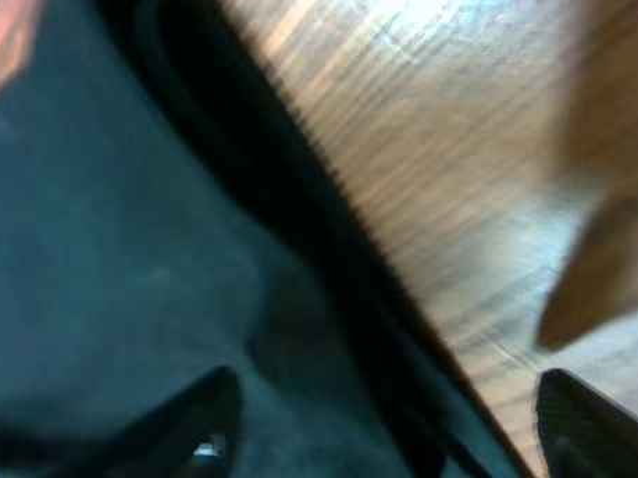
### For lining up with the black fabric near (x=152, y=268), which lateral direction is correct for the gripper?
left

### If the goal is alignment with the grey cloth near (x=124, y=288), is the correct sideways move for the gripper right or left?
left

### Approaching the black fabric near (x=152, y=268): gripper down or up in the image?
up

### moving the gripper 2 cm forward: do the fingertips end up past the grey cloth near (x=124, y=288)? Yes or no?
no

